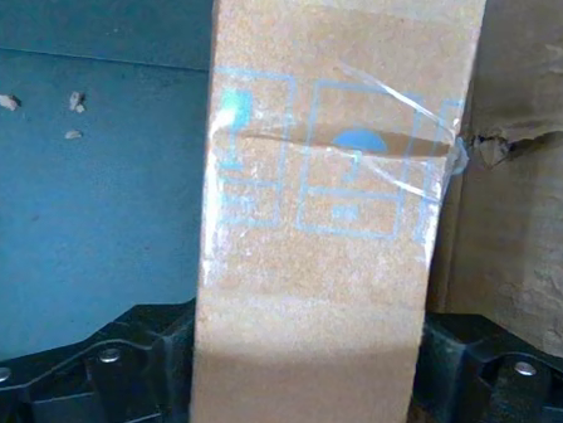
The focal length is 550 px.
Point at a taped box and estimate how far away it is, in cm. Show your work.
Position in the image: (346, 35)
Edge pixels: (202, 235), (432, 249)
Size in the image = sqrt((432 - 202)^2 + (249 - 235)^2) = 230 px
True size ≈ 5.1 cm
Depth = focal length * true size / size in the image = 550 * 5.1 / 230 = 12.2 cm
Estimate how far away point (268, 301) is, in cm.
12.3
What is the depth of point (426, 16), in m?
0.114
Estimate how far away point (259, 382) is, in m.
0.125
